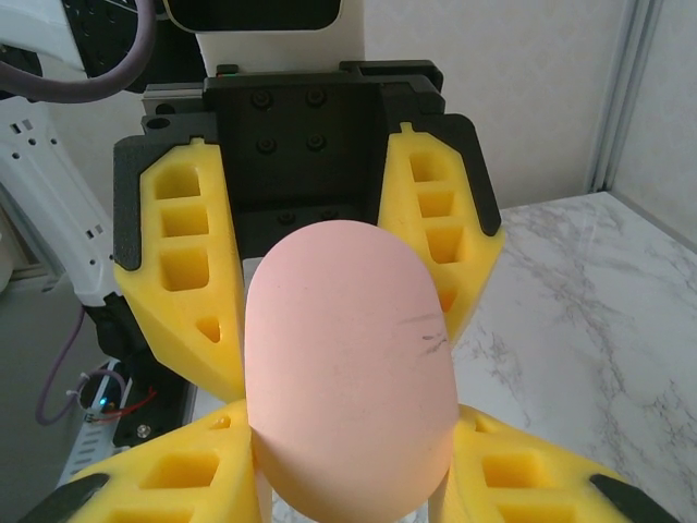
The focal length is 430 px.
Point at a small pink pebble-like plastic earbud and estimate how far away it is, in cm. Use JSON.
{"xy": [352, 397], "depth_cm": 7.8}
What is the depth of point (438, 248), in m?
0.112
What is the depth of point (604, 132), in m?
0.770
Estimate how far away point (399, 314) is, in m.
0.085
